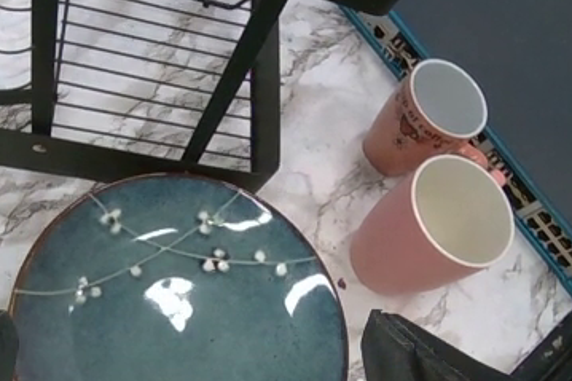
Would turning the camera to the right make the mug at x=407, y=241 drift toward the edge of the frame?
No.
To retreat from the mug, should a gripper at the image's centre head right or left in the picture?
Left.
